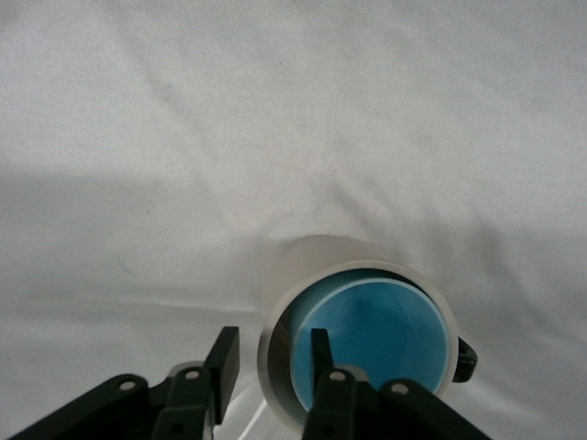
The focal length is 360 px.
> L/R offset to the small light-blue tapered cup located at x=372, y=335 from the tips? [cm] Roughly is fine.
6 cm right
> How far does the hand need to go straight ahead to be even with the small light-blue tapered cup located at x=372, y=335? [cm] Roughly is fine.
5 cm
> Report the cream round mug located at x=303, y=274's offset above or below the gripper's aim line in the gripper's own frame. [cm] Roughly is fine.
4 cm up
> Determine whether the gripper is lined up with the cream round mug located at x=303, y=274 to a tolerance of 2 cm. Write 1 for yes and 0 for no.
0
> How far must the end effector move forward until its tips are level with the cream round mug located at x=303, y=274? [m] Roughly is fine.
0.01 m
